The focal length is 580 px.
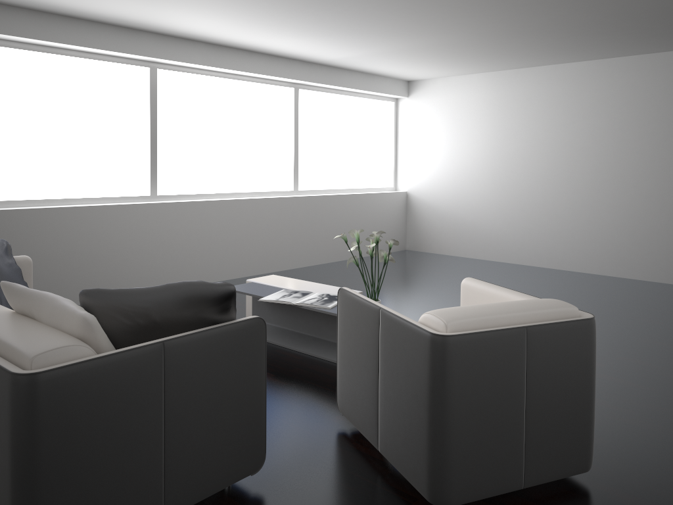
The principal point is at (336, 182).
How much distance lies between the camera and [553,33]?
5.41 meters

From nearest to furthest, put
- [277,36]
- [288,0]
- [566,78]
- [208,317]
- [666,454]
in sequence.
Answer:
[208,317] → [666,454] → [288,0] → [277,36] → [566,78]

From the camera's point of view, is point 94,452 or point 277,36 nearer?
point 94,452

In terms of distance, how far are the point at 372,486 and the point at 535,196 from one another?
18.5 feet

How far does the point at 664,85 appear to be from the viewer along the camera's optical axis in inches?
246

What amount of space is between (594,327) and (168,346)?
1.60 m

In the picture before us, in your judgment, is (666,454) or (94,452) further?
(666,454)

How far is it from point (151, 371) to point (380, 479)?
1.05m

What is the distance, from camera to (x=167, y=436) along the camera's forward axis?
1.94 meters

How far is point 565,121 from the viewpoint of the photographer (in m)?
6.98

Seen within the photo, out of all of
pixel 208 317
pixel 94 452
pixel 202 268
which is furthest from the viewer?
pixel 202 268

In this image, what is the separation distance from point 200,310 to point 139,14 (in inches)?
139

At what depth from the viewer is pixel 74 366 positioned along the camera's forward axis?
1.69 metres

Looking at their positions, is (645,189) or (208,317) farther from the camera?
(645,189)

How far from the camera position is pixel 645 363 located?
368 centimetres

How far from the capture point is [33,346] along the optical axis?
1.72m

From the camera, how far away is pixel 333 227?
7.46m

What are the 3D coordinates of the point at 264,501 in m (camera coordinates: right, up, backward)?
(-0.27, -1.18, -2.14)

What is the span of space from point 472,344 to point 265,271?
480 cm

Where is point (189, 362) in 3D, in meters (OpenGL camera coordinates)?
(-0.51, -0.62, -1.99)

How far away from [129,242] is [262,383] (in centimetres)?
358

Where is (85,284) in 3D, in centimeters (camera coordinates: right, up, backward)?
(-222, -90, -513)

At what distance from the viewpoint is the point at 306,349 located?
386cm
